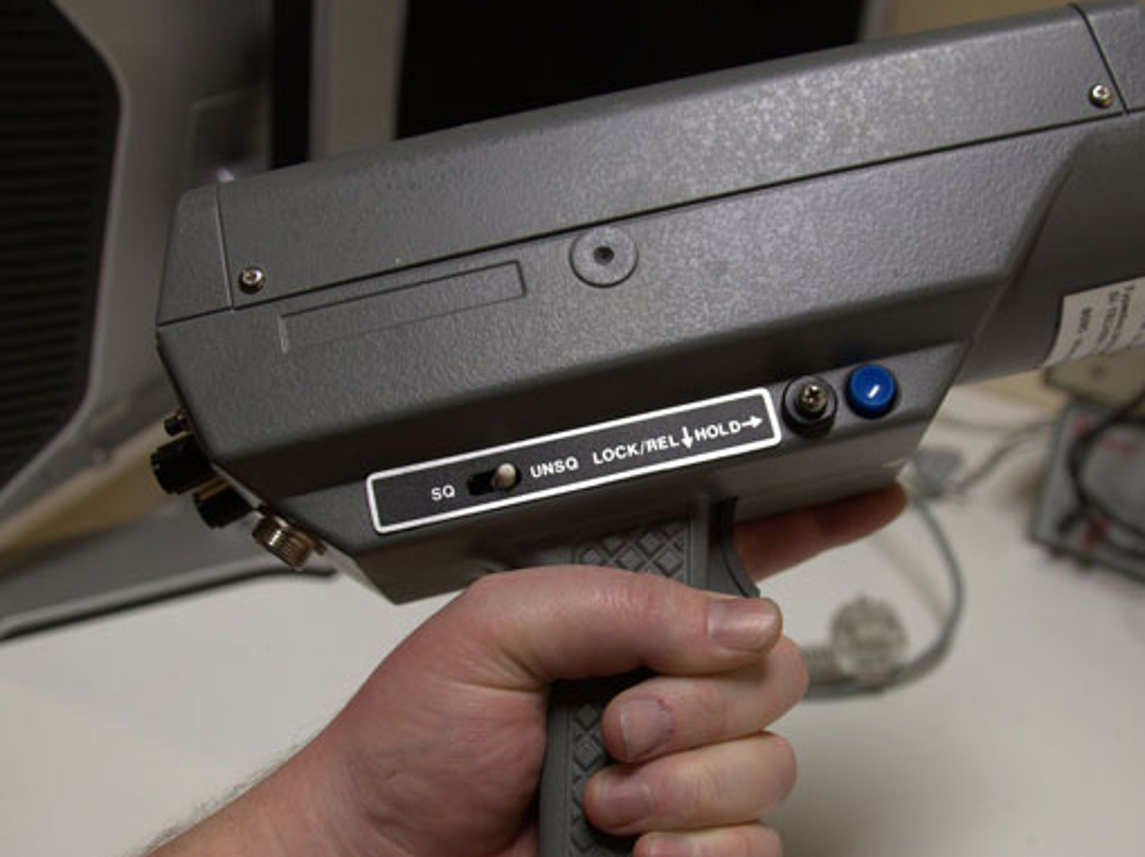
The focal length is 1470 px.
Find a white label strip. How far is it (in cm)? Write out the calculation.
Pixel: (572, 462)
Endpoints: (370, 507), (774, 417)
Size in the image = √((774 − 370)² + (507 − 417)²) = 414 px
True size ≈ 9.3 cm
Distance from the camera = focal length × true size ÷ size in the image = 1470 × 9.3 ÷ 414 = 33.0 cm
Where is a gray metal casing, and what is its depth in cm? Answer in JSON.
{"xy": [716, 280], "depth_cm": 32.2}
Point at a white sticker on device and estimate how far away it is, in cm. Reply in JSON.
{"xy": [1114, 316], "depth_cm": 34.9}
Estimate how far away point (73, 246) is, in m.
0.446
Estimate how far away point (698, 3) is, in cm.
50.4
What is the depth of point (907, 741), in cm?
45.8
